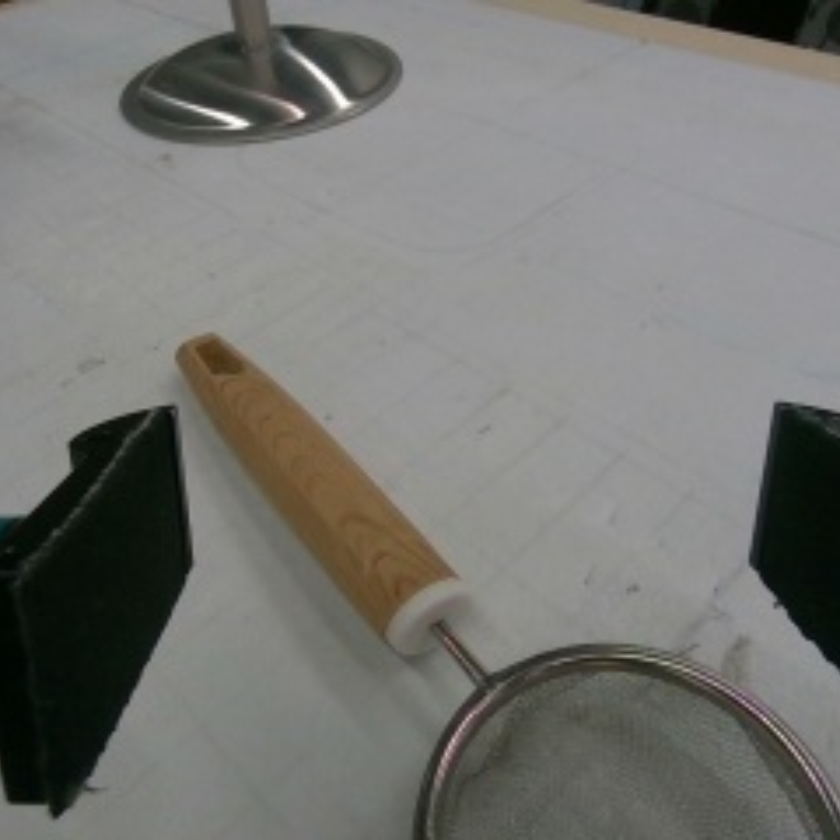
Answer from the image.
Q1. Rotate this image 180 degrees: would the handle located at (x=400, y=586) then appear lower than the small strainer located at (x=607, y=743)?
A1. Yes.

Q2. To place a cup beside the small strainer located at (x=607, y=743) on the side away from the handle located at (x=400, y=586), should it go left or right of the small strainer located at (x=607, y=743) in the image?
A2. Right.

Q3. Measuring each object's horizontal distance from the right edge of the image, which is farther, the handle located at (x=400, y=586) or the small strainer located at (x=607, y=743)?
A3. The handle.

